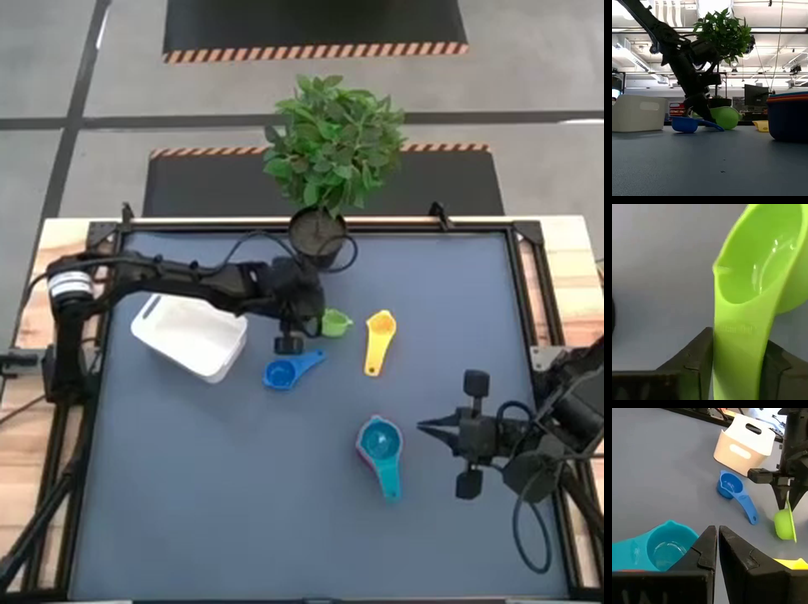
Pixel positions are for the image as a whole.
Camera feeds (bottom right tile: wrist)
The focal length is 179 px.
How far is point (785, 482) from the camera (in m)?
0.353
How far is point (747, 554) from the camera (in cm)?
7.0
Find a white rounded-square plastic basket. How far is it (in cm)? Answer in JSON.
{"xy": [742, 443], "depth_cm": 42.7}
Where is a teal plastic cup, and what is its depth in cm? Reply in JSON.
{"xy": [659, 546], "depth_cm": 24.1}
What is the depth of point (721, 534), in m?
0.093
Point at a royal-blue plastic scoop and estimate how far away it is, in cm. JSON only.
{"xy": [735, 489], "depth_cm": 41.1}
